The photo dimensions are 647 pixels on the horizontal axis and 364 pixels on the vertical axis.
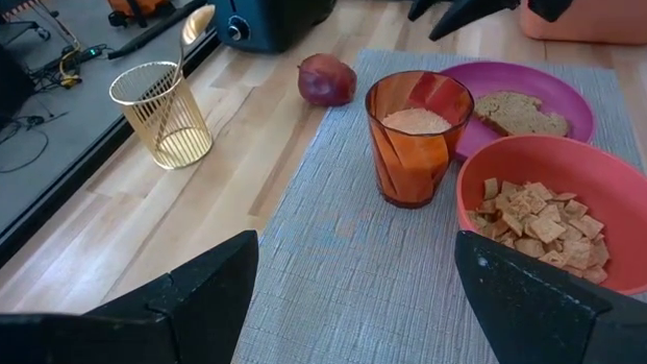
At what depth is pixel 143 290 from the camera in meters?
0.067

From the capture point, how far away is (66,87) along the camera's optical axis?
2314mm

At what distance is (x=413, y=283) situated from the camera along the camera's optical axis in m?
0.296

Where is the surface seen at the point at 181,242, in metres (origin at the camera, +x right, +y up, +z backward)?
(-0.148, -0.063, -0.354)

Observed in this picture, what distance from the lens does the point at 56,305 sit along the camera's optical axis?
32.3cm

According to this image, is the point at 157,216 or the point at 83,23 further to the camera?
the point at 83,23

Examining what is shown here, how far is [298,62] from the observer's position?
1.833ft

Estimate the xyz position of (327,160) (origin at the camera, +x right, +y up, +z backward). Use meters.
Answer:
(0.005, 0.026, -0.405)

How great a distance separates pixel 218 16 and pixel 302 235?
40.5 centimetres

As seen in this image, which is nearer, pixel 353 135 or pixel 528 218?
pixel 528 218

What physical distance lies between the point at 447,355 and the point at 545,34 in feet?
1.665

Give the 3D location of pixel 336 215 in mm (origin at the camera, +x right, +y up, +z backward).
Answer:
(13, -35, -352)

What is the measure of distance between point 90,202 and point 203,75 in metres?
0.269

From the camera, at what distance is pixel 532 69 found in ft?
1.427

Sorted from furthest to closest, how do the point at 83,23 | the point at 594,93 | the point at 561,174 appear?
1. the point at 83,23
2. the point at 594,93
3. the point at 561,174

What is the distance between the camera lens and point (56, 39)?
9.156ft

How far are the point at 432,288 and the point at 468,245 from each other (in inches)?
8.45

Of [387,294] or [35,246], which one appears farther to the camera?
[35,246]

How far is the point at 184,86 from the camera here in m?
0.388

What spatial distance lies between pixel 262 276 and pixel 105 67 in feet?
9.049

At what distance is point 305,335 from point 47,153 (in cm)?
220.4

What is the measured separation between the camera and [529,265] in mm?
78

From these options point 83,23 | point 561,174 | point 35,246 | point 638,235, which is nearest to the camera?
point 638,235
